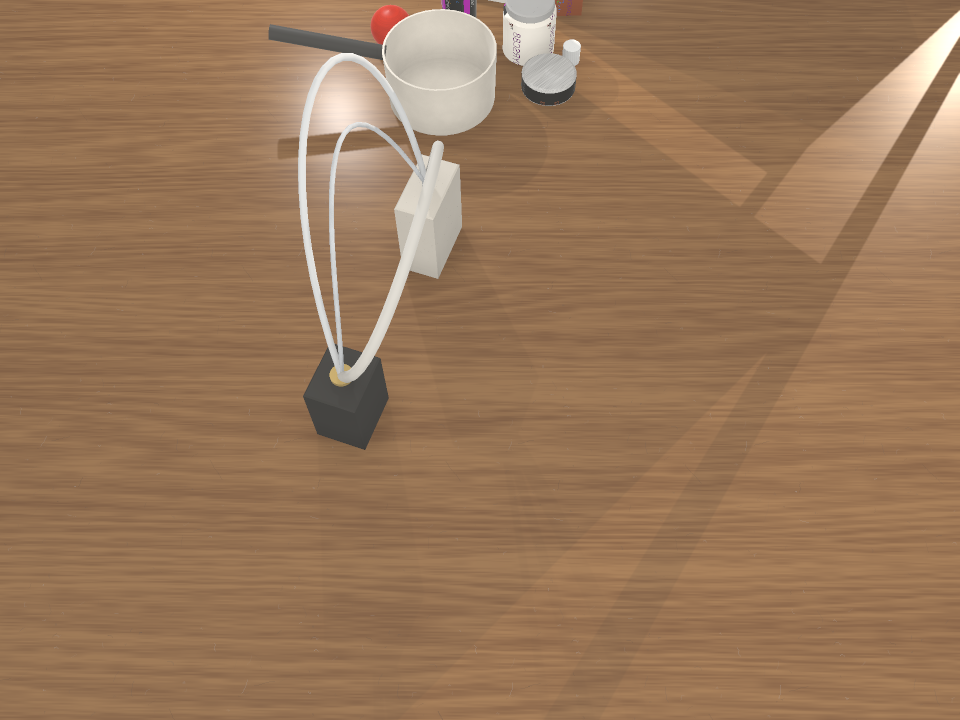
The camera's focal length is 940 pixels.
**Question:** Estimate depth: the point at <436, 91>. [m]
**Answer:** 1.35

**Question:** Estimate depth: the pot @ <426, 63>. [m]
**Answer:** 1.50

**Question:** Estimate depth: the can @ <548, 79>. [m]
**Answer:** 1.44

**Question:** Estimate depth: the cap @ <572, 51>. [m]
**Answer:** 1.48

**Question:** Estimate depth: the point at <438, 184>. [m]
**Answer:** 1.21

**Question:** Estimate depth: the point at <423, 145>. [m]
**Answer:** 1.42

**Question:** How much is the distance from the pot @ <426, 63> to the can @ <548, 79> in m?
**Answer:** 0.21

